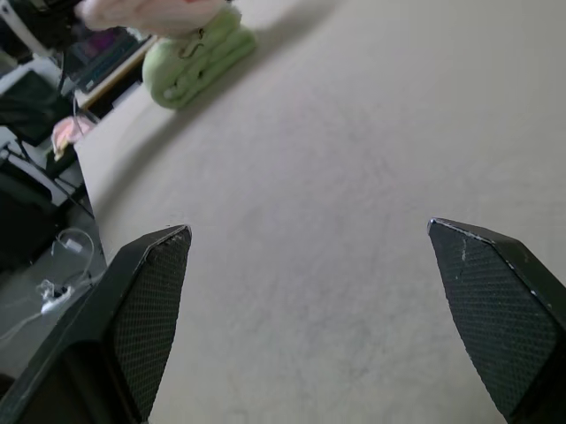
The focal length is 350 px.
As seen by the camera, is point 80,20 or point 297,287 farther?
point 80,20

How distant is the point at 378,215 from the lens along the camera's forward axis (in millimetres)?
177

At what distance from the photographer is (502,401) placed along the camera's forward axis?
0.070m

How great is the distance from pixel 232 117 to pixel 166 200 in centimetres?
10.5

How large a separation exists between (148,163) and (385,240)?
1.010 ft

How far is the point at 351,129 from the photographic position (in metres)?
0.233

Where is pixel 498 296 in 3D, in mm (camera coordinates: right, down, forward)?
(44, 18, 71)

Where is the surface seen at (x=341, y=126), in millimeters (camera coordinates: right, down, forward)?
(42, -57, 240)

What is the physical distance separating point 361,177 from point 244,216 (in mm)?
83

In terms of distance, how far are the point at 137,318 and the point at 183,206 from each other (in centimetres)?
23.5

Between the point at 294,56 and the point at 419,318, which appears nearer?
the point at 419,318

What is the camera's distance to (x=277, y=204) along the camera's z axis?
226 millimetres

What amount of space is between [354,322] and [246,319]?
62 mm

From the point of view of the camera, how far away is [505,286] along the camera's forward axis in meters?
0.069

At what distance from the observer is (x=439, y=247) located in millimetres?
96

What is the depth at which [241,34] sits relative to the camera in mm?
433

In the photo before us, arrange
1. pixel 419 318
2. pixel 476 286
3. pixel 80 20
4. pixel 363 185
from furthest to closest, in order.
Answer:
pixel 80 20
pixel 363 185
pixel 419 318
pixel 476 286

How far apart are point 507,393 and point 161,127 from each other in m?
0.442

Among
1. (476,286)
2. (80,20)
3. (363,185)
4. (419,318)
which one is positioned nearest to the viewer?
(476,286)

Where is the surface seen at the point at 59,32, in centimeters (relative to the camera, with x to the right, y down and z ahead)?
(-22.1, -17.8, 34.8)

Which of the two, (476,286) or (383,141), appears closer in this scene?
(476,286)

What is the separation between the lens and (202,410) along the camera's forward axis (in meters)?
0.169

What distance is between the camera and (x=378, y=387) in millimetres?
131
